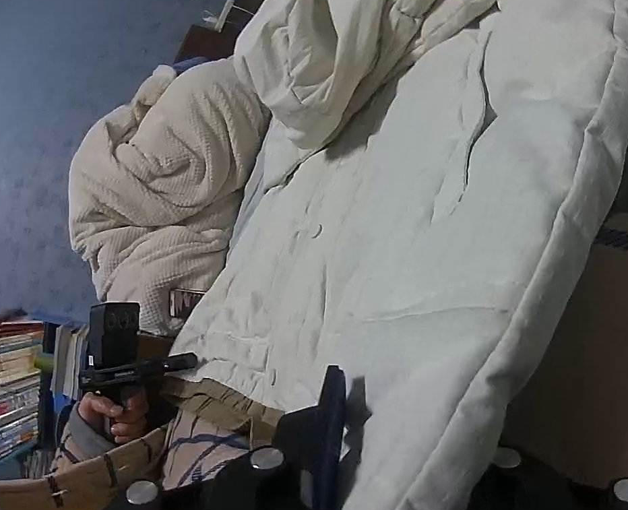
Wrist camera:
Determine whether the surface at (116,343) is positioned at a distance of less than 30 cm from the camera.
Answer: no
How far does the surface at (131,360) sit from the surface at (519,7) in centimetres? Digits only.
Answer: 53.4
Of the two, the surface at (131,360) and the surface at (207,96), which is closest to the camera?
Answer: surface at (131,360)
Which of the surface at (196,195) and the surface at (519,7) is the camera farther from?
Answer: surface at (196,195)
